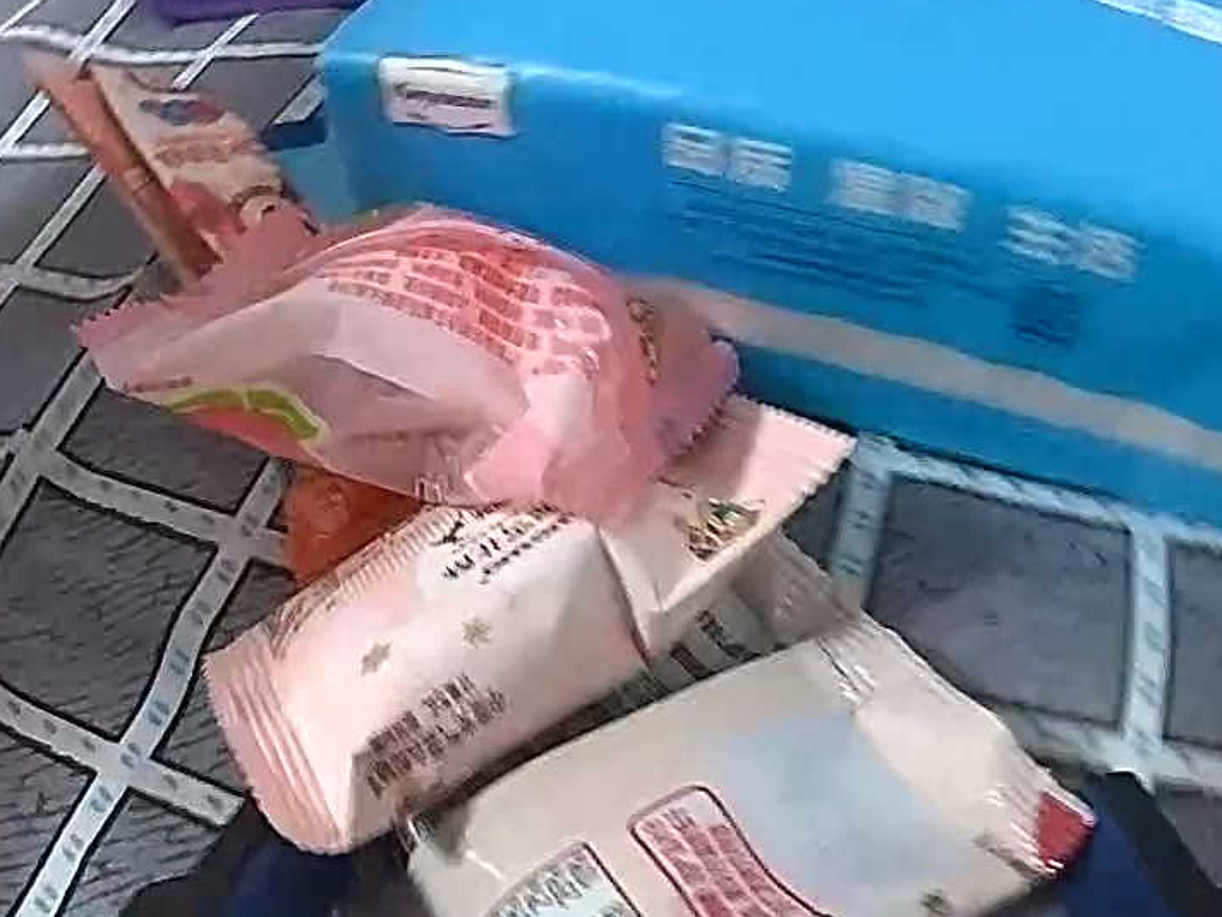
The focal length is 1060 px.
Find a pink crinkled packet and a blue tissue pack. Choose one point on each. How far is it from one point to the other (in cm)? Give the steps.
Pink crinkled packet: pixel (407, 346), depth ≈ 10.9 cm
Blue tissue pack: pixel (903, 174), depth ≈ 11.3 cm
Offset in the image plane ≈ 5.7 cm
Depth offset = 11.3 - 10.9 = 0.4 cm
Total distance = sqrt(offset in the image plane^2 + depth offset^2) = sqrt(5.7^2 + 0.4^2) = 5.7 cm
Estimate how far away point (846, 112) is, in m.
0.113
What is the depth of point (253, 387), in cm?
10.8
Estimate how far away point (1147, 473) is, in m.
0.139
